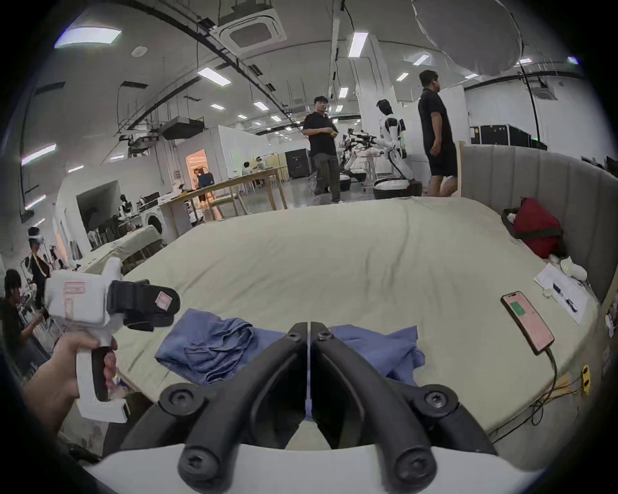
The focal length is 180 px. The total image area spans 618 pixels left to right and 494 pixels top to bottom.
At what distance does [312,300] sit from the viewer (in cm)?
37.8

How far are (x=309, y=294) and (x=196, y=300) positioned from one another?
0.312 metres

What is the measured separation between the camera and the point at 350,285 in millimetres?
402

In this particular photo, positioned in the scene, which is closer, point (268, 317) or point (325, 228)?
point (268, 317)

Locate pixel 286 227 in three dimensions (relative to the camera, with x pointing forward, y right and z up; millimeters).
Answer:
(839, -106, 92)

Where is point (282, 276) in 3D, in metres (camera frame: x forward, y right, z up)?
(0.478, -0.072, -0.078)

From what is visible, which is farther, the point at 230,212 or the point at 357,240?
the point at 230,212

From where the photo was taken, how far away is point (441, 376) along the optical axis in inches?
6.69

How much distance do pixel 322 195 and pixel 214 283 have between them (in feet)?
11.853

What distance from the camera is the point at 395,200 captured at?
0.999 m

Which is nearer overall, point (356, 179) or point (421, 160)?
point (421, 160)

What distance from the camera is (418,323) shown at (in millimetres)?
267

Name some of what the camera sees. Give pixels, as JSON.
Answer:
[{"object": "red bag", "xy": [534, 228]}, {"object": "shirt", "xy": [213, 348]}, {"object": "grey headboard", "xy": [522, 188]}, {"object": "phone", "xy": [528, 322]}]

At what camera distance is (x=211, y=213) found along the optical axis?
120.11 inches

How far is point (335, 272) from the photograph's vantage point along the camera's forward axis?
45.5 centimetres

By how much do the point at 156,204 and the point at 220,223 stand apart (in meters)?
1.855

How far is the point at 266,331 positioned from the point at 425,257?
1.432 ft

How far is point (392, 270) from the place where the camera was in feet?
1.380
